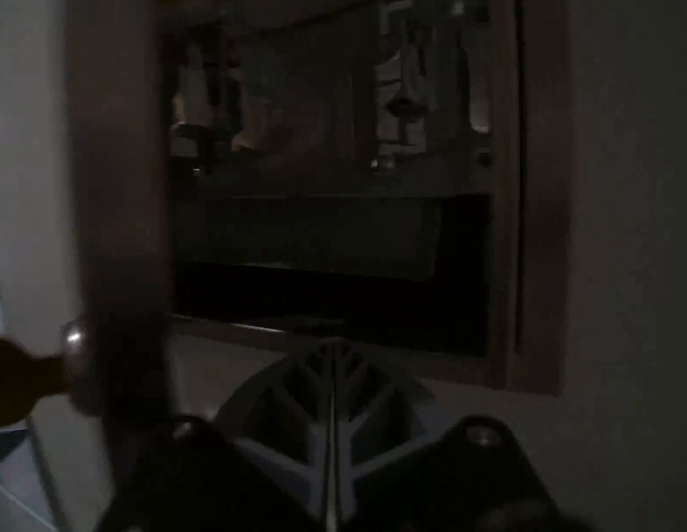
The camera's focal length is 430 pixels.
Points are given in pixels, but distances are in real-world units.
how far away is point (49, 92) from point (549, 215)
Answer:
460 millimeters
How far is point (639, 446) from where the picture was taken?
Answer:
230 millimeters
What's the z-distance of point (567, 25) from the camera?
Answer:
199 millimeters
I need the actual distance from point (639, 446) to point (388, 19), not the on-screen one.
Answer:
278 millimeters
Between point (370, 364) and point (567, 25), how far is it?
Answer:
208 millimeters
At what distance from the camera does point (549, 215) appear?
Answer:
223 millimeters
Point (49, 92) vs point (388, 19), which is nearer the lens?
Answer:
point (388, 19)
